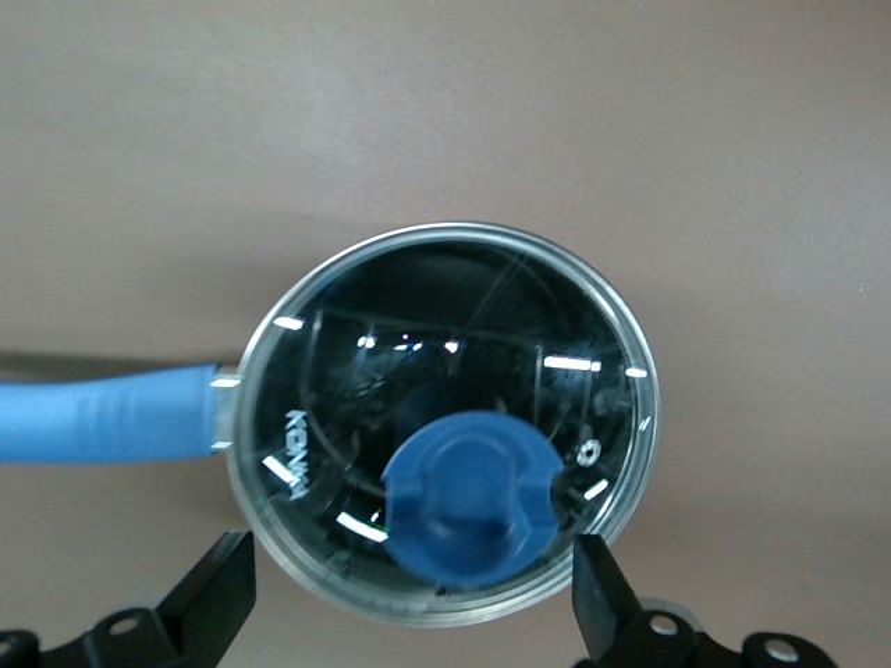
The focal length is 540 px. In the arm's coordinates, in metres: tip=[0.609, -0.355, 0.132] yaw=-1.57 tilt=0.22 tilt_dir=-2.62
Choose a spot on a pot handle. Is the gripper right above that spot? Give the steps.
Pot handle: pixel (149, 416)
Spot straight below the gripper: (414, 524)
Error right in the image ≈ -0.097 m
Error up in the image ≈ 0.023 m
Image right, in the arm's axes = (cos(yaw), sin(yaw)) = (cos(-1.57), sin(-1.57)) = (0.001, -1.000)
Image up, in the arm's axes = (-sin(yaw), cos(yaw)) = (1.000, 0.001)
Move = error right · image right + error up · image up = -0.097 · (0.001, -1.000) + 0.023 · (1.000, 0.001) = (0.023, 0.097) m
New position = tip + move = (0.609, -0.355) + (0.023, 0.097) = (0.632, -0.258) m
Distance to move = √(0.023² + 0.097²) = 0.100 m
Lined up (within 0.02 m)? 0.100 ≥ 0.02, so no
